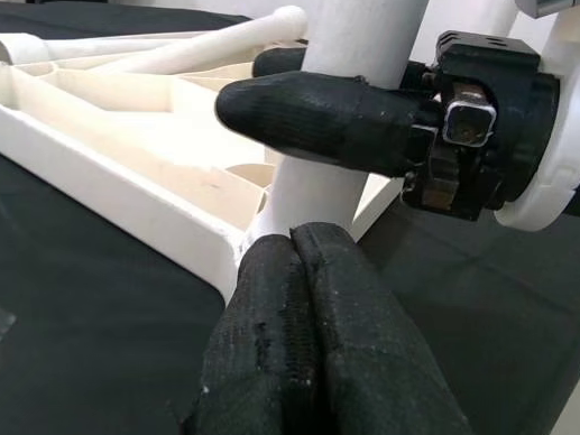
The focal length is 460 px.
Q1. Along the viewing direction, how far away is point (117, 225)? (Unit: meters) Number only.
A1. 0.248

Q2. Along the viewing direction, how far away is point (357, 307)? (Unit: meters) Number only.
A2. 0.067

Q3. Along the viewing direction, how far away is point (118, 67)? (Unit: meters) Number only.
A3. 0.373

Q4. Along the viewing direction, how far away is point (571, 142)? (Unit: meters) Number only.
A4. 0.138

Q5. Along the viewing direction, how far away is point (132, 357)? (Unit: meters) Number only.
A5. 0.181

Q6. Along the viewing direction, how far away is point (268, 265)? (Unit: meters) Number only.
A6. 0.078

